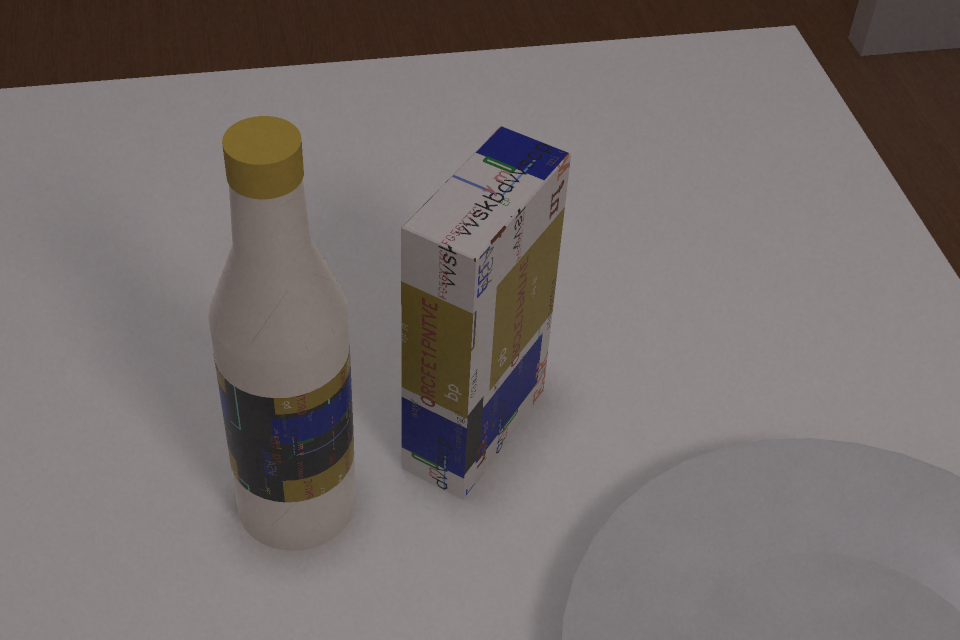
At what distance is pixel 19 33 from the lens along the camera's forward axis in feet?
8.438

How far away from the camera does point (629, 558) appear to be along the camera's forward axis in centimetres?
62.7

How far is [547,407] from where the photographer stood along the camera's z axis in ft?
2.344

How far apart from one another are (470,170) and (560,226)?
0.210 ft

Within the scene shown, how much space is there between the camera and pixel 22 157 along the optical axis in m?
0.843

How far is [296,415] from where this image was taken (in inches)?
22.46

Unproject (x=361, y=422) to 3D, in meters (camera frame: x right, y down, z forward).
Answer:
(-0.064, 0.055, 0.701)

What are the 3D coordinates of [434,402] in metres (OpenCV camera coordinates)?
(-0.022, 0.040, 0.628)

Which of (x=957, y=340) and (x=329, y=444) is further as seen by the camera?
(x=957, y=340)

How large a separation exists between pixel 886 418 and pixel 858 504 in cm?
7.7

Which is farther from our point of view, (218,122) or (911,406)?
(218,122)

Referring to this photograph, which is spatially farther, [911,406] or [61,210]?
[61,210]

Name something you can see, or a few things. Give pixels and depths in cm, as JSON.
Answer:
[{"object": "box", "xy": [478, 306], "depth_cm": 57.2}]

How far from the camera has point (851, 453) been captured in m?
0.671

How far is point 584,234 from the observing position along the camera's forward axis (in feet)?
2.672

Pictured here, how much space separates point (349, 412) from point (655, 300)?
245 millimetres

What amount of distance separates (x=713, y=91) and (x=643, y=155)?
0.308ft

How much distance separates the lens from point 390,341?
2.440ft
